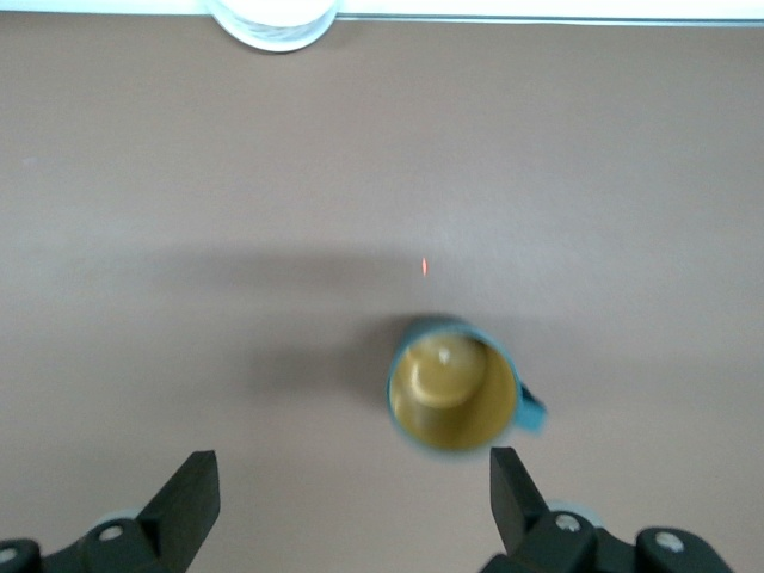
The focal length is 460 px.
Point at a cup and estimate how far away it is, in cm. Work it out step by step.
Position in the image: (457, 394)
Opposite edges: (445, 317), (476, 446)
Size in the image = sqrt((476 - 445)^2 + (446 - 317)^2) = 133 px
Actual size ≈ 10.3 cm
Depth = focal length * actual size / size in the image = 460 * 10.3 / 133 = 35.6 cm
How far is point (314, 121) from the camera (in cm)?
37.4
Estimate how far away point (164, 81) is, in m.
0.379
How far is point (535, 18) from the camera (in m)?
0.364
